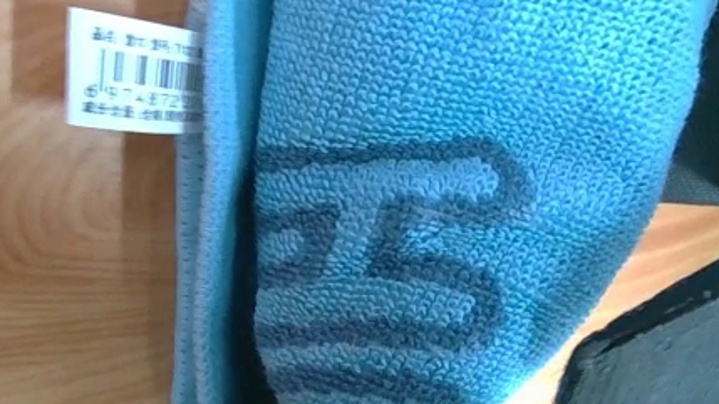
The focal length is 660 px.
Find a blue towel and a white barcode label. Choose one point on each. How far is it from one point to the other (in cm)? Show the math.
Blue towel: pixel (480, 88), depth ≈ 9.1 cm
White barcode label: pixel (133, 69), depth ≈ 9.9 cm
Difference across the image ≈ 5.2 cm
Depth difference = 9.9 - 9.1 = 0.8 cm
Distance = sqrt(difference across the image^2 + depth difference^2) = sqrt(5.2^2 + 0.8^2) = 5.3 cm
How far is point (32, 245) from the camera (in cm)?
10.2
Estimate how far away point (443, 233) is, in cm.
9.4
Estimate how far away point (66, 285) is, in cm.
10.8
